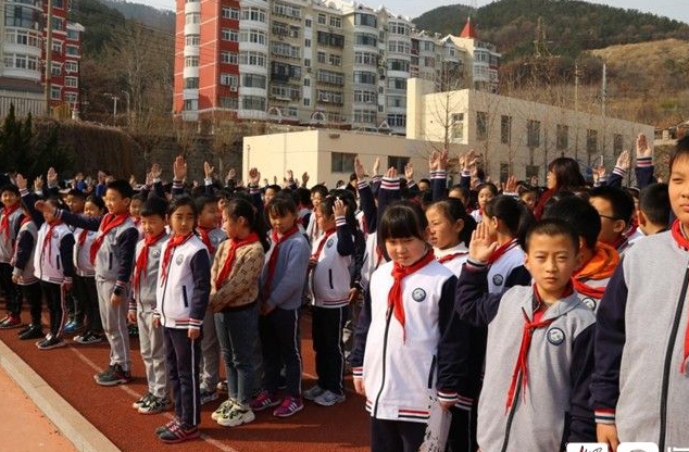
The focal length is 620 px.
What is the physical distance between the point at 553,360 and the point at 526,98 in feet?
124

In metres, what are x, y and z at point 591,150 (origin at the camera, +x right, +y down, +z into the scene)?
(14.89, -4.56, 37.05)

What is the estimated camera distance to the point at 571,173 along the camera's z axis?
5.10m

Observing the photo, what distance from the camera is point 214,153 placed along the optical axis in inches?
1520

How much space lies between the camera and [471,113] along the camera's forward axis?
107 feet

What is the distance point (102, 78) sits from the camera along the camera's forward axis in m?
58.9

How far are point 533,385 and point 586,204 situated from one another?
88 centimetres

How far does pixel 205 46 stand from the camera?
5371cm

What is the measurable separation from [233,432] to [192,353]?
72 centimetres

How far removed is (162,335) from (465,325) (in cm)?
290

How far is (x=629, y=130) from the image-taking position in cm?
3919

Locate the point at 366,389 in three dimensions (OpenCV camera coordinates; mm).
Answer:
(113, 833, 3177)

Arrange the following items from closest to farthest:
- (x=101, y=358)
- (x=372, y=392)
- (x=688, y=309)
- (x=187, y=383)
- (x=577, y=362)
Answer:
(x=688, y=309) → (x=577, y=362) → (x=372, y=392) → (x=187, y=383) → (x=101, y=358)

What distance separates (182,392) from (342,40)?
203ft

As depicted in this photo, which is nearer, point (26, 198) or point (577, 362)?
point (577, 362)

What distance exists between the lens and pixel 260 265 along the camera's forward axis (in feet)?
16.0

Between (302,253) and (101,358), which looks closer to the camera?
(302,253)

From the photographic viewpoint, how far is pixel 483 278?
281 cm

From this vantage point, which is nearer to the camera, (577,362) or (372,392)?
(577,362)

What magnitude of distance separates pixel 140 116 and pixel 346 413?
34.2 metres

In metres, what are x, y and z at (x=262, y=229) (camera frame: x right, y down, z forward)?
(-0.68, 0.03, 5.15)

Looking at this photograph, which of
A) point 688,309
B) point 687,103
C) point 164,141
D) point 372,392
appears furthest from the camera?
point 687,103

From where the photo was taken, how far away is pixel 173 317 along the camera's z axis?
4579mm
